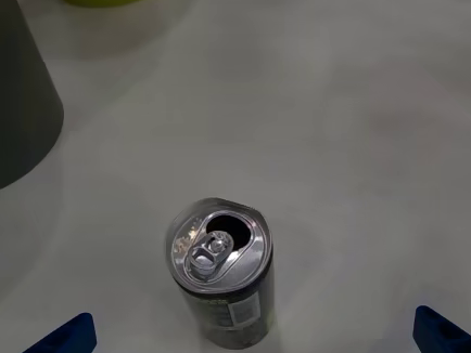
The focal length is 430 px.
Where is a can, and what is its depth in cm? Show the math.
Position in the image: (224, 271)
Opposite edges: (172, 275), (273, 273)
Apparent size = sqrt((273 - 172)^2 + (275 - 273)^2) = 101 px
True size: about 5.0 cm
Distance from the camera = focal length * true size / apparent size = 430 * 5.0 / 101 = 21.3 cm
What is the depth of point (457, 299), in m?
0.294
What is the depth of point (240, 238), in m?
0.213
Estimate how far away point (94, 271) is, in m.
0.317
